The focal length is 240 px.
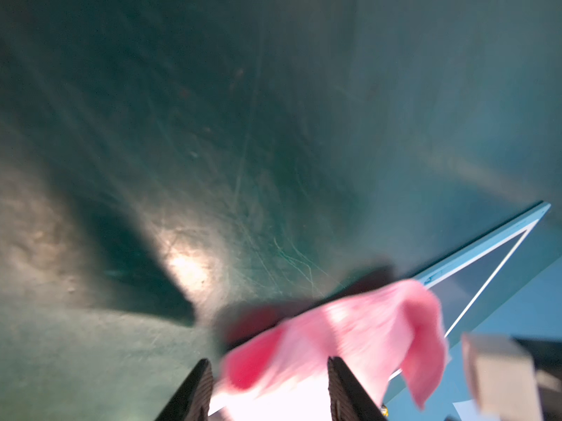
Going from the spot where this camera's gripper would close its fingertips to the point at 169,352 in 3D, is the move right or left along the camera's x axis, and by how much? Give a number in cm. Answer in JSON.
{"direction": "left", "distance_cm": 4.6}

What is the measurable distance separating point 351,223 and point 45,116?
10.6 centimetres

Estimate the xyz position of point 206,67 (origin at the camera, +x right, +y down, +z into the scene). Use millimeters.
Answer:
(-17, -30, 54)

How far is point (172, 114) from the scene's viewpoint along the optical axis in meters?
0.055

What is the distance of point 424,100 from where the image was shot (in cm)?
9.1

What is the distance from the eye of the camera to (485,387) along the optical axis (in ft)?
0.347

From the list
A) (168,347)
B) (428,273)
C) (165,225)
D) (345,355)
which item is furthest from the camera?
(428,273)

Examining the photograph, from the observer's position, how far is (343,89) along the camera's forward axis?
0.240ft

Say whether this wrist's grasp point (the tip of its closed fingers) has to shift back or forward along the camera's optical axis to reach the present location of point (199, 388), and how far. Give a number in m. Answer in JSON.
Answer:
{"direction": "back", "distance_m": 0.020}

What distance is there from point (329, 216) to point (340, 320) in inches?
2.93

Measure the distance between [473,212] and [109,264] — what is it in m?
0.215

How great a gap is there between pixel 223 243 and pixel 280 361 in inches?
3.12

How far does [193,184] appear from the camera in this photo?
0.219 ft

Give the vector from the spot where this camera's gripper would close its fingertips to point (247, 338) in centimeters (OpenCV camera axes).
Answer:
(-1.5, 1.2, 3.2)

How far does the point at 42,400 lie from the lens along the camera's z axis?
0.082 metres

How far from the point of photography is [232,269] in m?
0.092

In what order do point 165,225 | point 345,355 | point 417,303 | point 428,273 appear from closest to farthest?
point 165,225, point 345,355, point 417,303, point 428,273

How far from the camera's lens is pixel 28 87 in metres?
0.042

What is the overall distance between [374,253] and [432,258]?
80 mm

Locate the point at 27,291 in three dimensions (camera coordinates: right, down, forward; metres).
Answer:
(-0.069, 0.020, 0.060)

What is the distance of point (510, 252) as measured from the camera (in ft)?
0.937

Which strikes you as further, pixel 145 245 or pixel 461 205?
pixel 461 205

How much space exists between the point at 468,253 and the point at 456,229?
5.3cm

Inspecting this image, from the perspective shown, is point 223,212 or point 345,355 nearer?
point 223,212

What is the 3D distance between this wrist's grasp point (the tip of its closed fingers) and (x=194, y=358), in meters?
0.046

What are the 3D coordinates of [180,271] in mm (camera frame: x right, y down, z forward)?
(-35, 20, 80)

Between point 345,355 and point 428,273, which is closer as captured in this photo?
point 345,355
